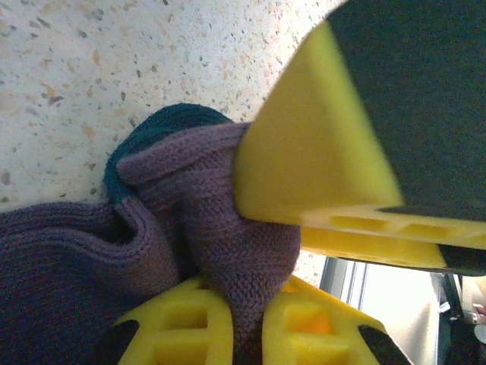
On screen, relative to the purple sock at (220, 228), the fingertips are lower.
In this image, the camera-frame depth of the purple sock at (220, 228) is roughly 2.7 inches.
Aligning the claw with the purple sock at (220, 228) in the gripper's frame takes 0.2 inches to the left and 1.3 inches up.
